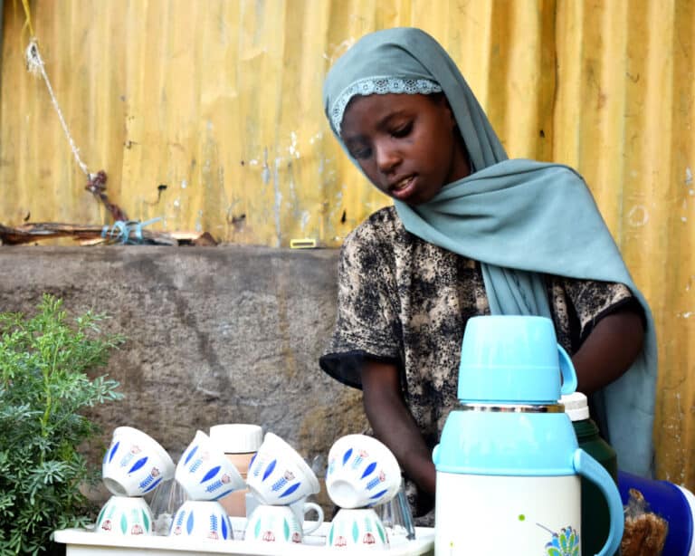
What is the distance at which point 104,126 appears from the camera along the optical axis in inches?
139

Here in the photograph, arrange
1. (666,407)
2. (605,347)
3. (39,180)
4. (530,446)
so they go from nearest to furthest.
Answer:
(530,446) < (605,347) < (666,407) < (39,180)

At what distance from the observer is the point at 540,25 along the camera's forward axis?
125 inches

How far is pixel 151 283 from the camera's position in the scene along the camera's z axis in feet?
10.3

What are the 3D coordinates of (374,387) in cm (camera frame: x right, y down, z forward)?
(6, 26, 252)

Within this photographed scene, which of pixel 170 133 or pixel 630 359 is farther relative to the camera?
pixel 170 133

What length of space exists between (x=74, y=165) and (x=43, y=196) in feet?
0.52

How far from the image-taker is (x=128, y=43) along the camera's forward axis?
354cm

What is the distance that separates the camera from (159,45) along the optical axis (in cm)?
350

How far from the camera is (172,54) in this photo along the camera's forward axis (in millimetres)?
3486

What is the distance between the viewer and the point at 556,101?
3.22 m

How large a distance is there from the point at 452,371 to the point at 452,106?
2.05 feet

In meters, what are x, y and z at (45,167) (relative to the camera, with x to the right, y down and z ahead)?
(-1.01, -0.37, 3.61)

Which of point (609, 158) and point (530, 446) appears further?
point (609, 158)

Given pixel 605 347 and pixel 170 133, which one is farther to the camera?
pixel 170 133

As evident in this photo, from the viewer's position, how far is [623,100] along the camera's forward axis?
3133mm

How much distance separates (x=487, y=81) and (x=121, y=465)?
6.51 ft

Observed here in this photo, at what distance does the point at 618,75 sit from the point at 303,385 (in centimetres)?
129

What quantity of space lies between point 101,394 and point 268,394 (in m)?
1.35

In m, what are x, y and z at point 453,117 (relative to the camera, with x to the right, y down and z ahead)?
(0.25, -0.38, 2.56)

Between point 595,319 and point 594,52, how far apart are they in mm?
1073

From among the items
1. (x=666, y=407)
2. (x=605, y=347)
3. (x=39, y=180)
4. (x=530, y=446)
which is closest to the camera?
(x=530, y=446)

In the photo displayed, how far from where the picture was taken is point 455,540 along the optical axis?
133cm
